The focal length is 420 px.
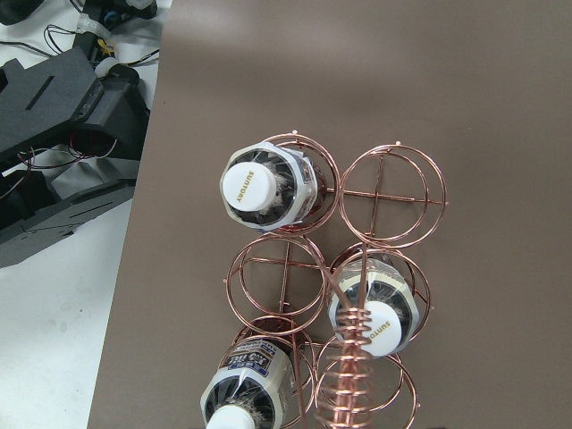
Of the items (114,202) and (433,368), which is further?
(114,202)

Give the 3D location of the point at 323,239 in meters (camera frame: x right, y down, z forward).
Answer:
(0.041, 0.025, 0.461)

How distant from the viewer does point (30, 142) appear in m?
0.426

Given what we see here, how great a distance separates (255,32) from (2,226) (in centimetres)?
39.1

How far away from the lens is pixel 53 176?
22.30 inches

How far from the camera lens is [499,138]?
0.440 meters

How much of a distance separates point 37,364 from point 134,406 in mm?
207

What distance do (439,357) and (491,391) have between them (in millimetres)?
67

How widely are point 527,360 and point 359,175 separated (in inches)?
10.72

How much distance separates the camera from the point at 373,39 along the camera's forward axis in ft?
1.457

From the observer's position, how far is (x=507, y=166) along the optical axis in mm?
441

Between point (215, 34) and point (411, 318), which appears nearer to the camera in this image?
point (411, 318)

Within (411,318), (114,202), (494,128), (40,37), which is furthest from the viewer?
(40,37)

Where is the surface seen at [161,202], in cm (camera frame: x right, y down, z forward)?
(-14.2, -1.7, 47.2)

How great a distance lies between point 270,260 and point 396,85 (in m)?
0.234

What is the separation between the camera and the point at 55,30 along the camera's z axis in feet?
1.863

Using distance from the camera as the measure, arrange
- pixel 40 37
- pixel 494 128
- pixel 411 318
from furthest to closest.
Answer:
1. pixel 40 37
2. pixel 494 128
3. pixel 411 318

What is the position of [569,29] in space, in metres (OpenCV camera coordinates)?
(0.294, -0.194, 0.428)

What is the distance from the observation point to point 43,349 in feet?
1.948

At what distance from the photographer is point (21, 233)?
0.443 meters

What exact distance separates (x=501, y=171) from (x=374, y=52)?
186mm

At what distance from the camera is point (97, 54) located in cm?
54.1
